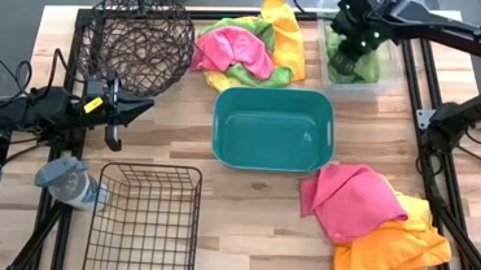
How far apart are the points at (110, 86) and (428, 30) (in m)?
0.658
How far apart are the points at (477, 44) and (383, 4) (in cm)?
20.2
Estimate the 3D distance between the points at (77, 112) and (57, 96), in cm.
7.4
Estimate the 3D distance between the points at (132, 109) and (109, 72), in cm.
10.7
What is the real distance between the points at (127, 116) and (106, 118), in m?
0.044
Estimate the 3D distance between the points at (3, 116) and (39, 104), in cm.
14.1
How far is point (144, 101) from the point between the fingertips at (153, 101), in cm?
2.0
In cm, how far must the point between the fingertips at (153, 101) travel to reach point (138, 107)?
3.6
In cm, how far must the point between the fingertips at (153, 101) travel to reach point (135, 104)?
3.9
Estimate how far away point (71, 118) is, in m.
0.853
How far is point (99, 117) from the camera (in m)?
0.851
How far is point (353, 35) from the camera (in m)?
0.922
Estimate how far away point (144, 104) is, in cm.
87.8
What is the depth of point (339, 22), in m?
0.933
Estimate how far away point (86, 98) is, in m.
0.870
